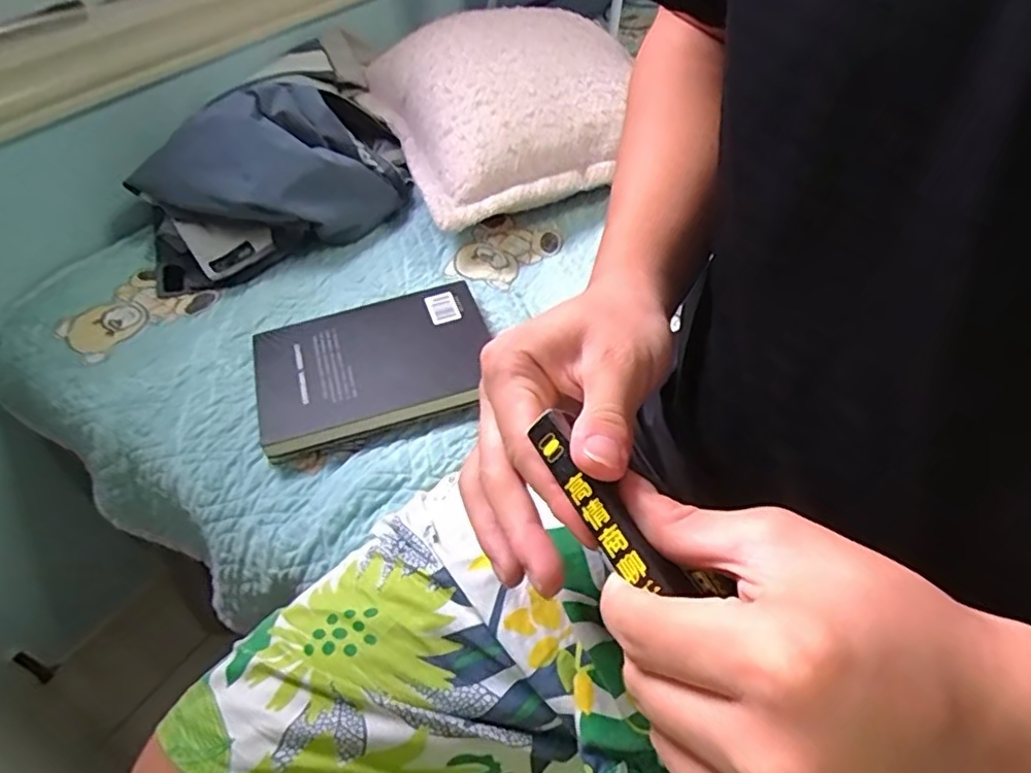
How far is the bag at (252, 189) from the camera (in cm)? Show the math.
Edges: (156, 246), (405, 159)
Actual size ≈ 29.4 cm
Apparent size = √((405 − 156)² + (246 − 159)²) = 264 px
Focal length ≈ 640 px
Distance = focal length × actual size / apparent size = 640 × 29.4 / 264 = 71.3 cm
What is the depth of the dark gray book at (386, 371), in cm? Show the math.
Edges: (257, 400), (491, 335)
Actual size ≈ 22.0 cm
Apparent size = √((491 − 257)² + (400 − 335)²) = 243 px
Distance = focal length × actual size / apparent size = 640 × 22.0 / 243 = 57.9 cm
